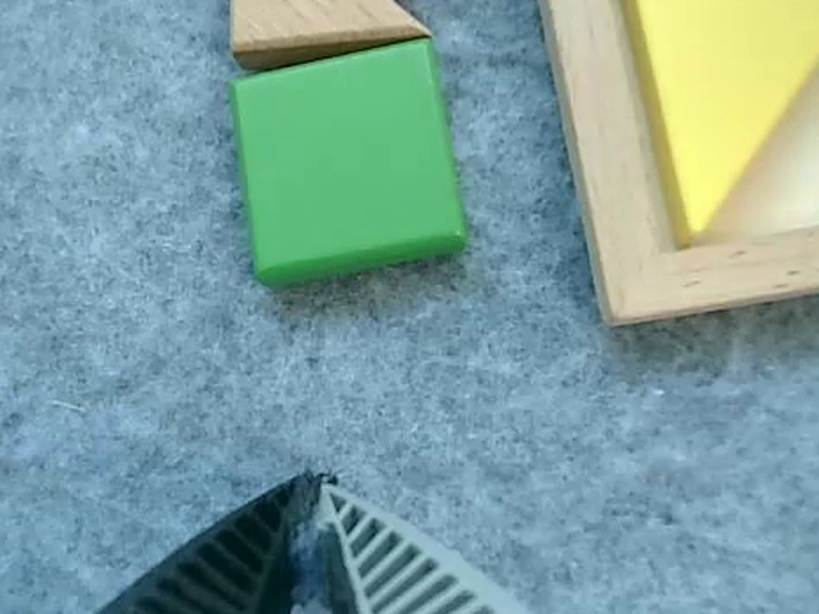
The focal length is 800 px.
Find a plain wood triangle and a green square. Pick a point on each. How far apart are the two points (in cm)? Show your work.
Plain wood triangle: at (303, 6), depth ≈ 13.2 cm
Green square: at (347, 161), depth ≈ 12.9 cm
Difference across the image ≈ 2.7 cm
Depth difference = 13.2 - 12.9 = 0.3 cm
Distance = √(difference across the image² + depth difference²) = √(2.7² + 0.3²) = 2.7 cm
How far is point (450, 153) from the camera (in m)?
0.128
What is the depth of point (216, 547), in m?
0.107
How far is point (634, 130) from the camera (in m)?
0.122
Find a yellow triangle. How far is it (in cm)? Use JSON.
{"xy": [733, 23], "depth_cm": 12.1}
